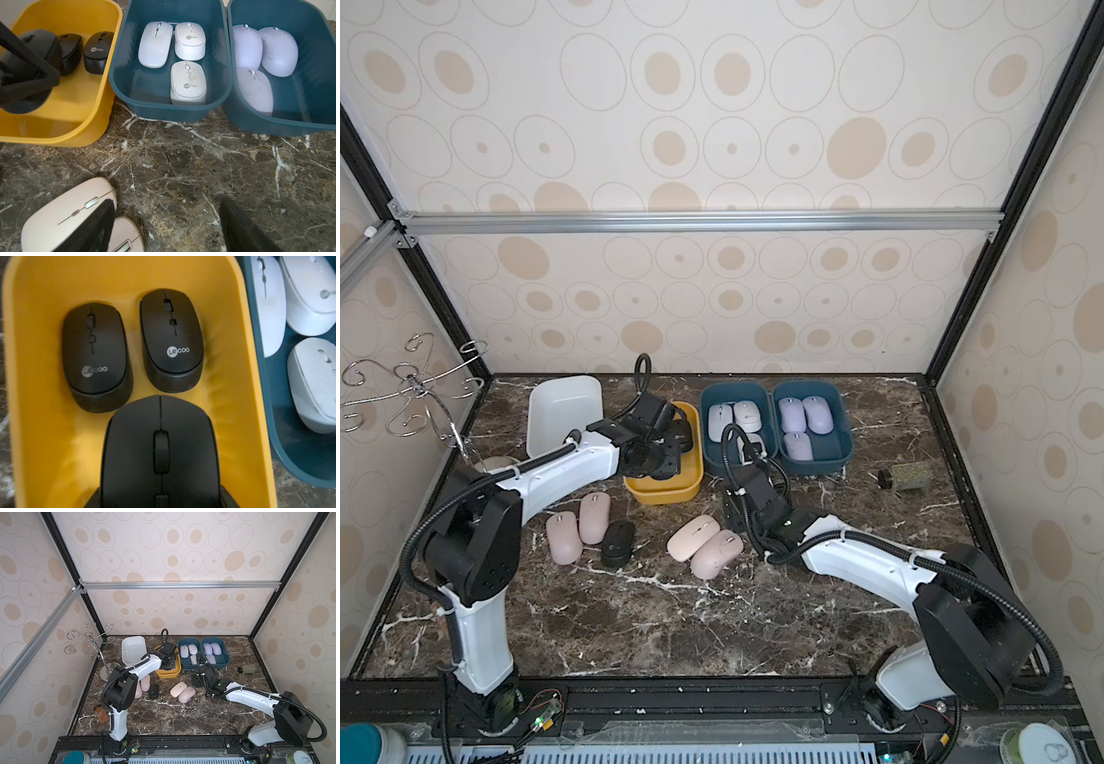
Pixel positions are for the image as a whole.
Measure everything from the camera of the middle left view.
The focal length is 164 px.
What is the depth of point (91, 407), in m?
0.15
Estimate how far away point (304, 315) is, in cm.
17.3
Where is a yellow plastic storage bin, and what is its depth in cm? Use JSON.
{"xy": [40, 383], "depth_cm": 12.2}
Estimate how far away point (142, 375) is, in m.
0.17
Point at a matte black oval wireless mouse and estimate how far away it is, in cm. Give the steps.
Pixel: (160, 458)
Opposite edges: (101, 472), (218, 472)
Size in the image = 218 - 101 = 117 px
True size ≈ 5.2 cm
Depth = focal length * true size / size in the image = 164 * 5.2 / 117 = 7.3 cm
